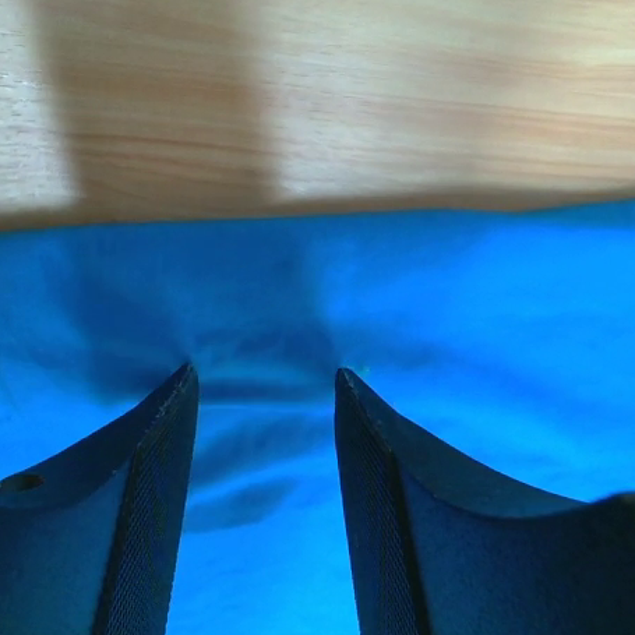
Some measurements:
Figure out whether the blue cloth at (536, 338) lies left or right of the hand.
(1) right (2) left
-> (1) right
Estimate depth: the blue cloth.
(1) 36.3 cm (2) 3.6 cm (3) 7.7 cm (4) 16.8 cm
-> (4) 16.8 cm
